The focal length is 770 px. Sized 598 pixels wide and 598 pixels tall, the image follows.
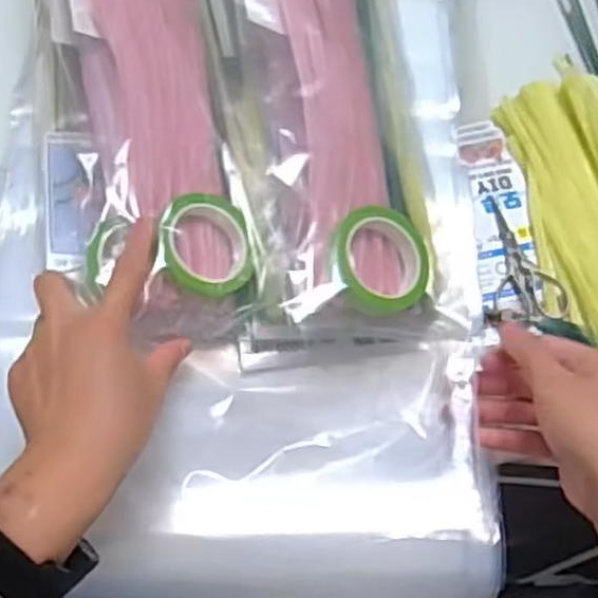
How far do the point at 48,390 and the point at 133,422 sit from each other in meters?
0.045

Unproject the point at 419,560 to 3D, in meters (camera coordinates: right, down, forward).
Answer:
(0.074, 0.161, 0.464)

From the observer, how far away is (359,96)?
19.39 inches

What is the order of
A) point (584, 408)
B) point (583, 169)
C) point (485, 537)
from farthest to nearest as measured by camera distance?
point (583, 169) > point (485, 537) > point (584, 408)

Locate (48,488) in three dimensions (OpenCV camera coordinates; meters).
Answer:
(-0.116, 0.087, 0.338)

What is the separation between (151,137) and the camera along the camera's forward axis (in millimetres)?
464

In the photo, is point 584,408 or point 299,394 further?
point 299,394

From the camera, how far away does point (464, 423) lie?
47.1cm

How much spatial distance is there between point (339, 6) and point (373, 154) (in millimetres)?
108

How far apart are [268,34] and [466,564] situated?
344 mm

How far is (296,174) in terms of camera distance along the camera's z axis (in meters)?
0.446

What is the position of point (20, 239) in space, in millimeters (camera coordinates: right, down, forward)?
(-189, -39, 515)

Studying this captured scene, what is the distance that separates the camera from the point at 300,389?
0.480m

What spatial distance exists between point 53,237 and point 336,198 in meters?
0.168

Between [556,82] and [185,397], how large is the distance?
36.7 centimetres

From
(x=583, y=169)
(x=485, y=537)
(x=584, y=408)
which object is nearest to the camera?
(x=584, y=408)

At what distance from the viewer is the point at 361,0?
1.775ft

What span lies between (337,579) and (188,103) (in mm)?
309

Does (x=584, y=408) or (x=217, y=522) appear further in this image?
(x=217, y=522)

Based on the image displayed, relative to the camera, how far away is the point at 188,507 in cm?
46.2

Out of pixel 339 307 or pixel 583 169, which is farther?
pixel 583 169

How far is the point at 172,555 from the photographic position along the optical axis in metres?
0.460

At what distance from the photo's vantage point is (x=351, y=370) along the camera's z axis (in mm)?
484
